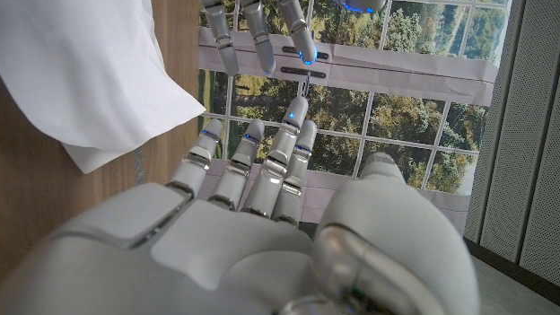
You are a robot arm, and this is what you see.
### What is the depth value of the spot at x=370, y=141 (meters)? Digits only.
0.573

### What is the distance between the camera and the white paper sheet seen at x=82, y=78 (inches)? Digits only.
7.9

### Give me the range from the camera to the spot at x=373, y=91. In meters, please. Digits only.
0.552

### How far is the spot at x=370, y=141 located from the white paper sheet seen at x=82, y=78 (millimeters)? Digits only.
587

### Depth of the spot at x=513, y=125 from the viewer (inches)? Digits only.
42.3

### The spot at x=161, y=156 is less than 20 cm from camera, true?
No

